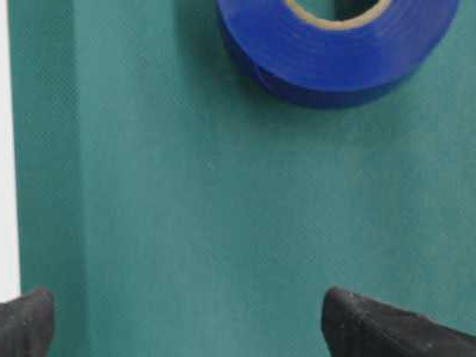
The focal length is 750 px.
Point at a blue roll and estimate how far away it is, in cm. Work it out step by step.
Location: (313, 61)
Endpoints: (231, 53), (429, 53)
Apparent span = 429 - 231 = 198 px
Real span ≈ 5.9 cm
Depth = focal length · real span / apparent span = 750 · 5.9 / 198 = 22.3 cm
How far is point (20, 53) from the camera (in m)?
0.248
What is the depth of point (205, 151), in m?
0.241
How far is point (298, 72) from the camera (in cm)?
22.4
